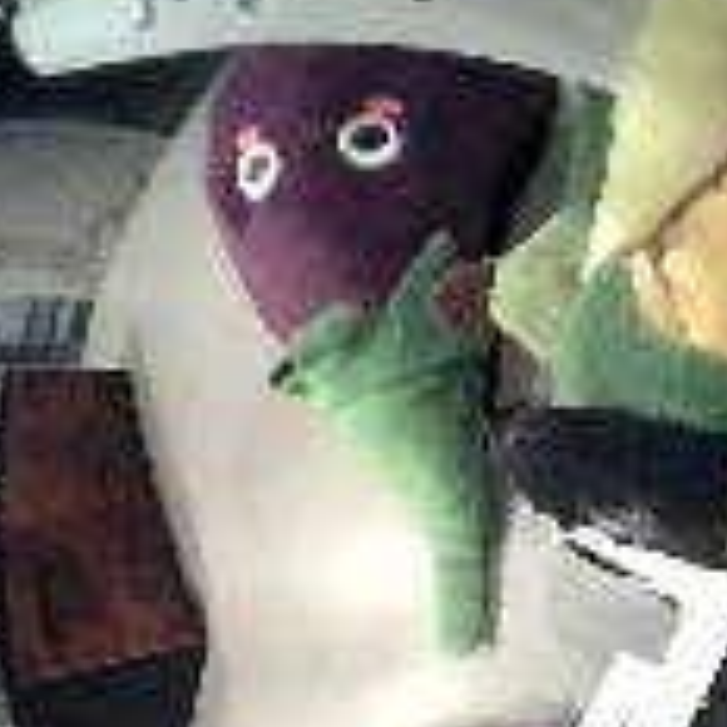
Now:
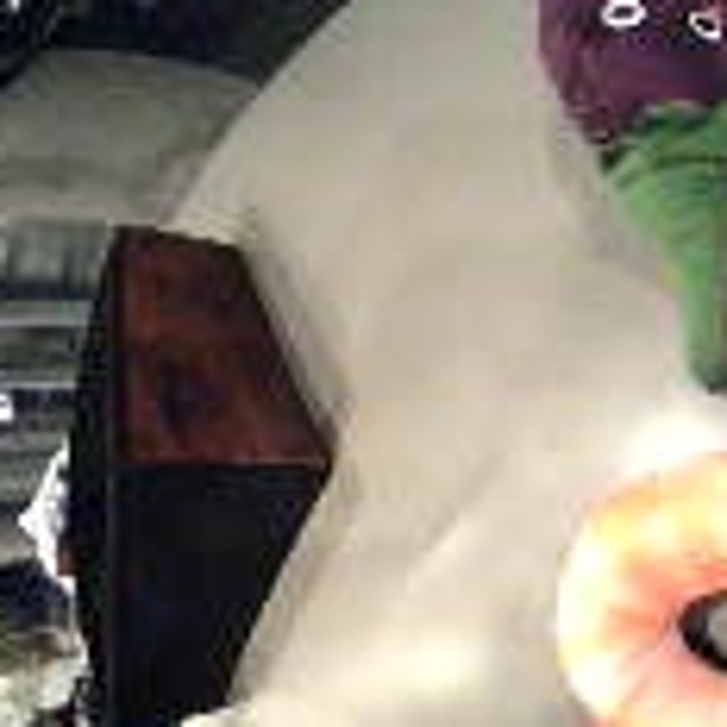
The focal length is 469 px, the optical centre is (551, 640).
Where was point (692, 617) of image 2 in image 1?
out of view
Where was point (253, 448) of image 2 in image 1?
[127, 648]
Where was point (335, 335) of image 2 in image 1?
[190, 506]
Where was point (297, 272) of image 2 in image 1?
[162, 423]
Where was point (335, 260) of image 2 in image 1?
[184, 419]
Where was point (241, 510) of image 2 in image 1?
[131, 695]
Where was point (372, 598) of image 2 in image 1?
out of view
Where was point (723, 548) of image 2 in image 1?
out of view
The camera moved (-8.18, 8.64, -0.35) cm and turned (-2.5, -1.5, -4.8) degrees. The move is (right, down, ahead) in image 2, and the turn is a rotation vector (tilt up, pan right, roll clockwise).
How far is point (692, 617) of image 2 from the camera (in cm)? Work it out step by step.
In image 1: out of view, so can't triangulate
Depth by eye ≈ 17.7 cm
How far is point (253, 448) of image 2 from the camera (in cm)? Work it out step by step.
In image 1: (127, 648)
Lens distortion: too large to triangulate
Depth by eye ≈ 24.2 cm
